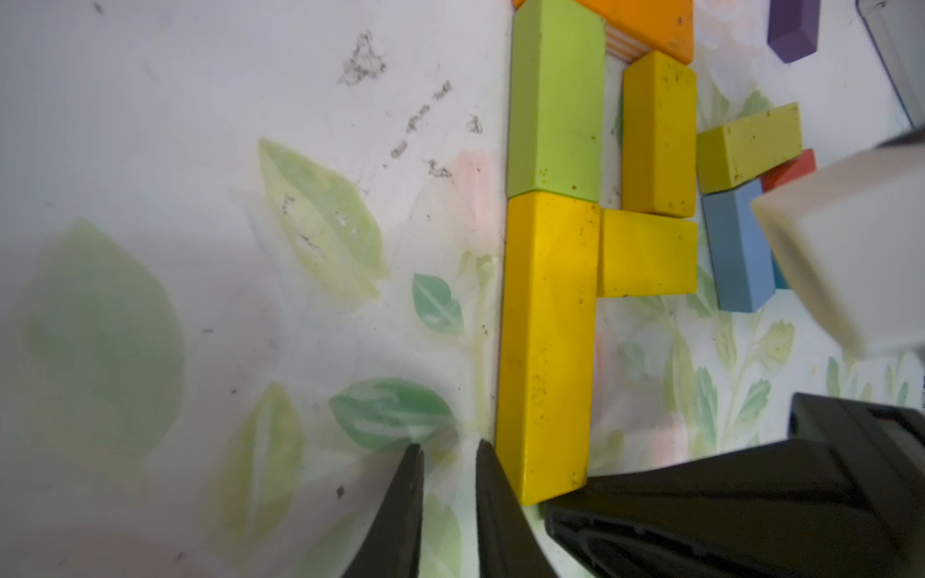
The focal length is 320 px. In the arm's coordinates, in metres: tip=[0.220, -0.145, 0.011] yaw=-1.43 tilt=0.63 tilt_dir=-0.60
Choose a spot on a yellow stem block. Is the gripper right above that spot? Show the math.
Yellow stem block: at (546, 345)
Going straight down, the gripper lands at: (443, 452)
Gap right in the image ≈ 0.030 m
Gap up in the image ≈ 0.031 m
Image right, in the arm's axes = (cos(yaw), sin(yaw)) = (cos(-1.43), sin(-1.43)) = (0.140, -0.990)
Image up, in the arm's axes = (-sin(yaw), cos(yaw)) = (0.990, 0.140)
Move = gap right × image right + gap up × image up = 0.030 × (0.140, -0.990) + 0.031 × (0.990, 0.140) = (0.035, -0.025) m
New position = tip + move = (0.220, -0.145) + (0.035, -0.025) = (0.255, -0.170) m
Length of the move = √(0.035² + (-0.025)²) = 0.043 m
Lined up (within 0.02 m)? 0.043 ≥ 0.02, so no
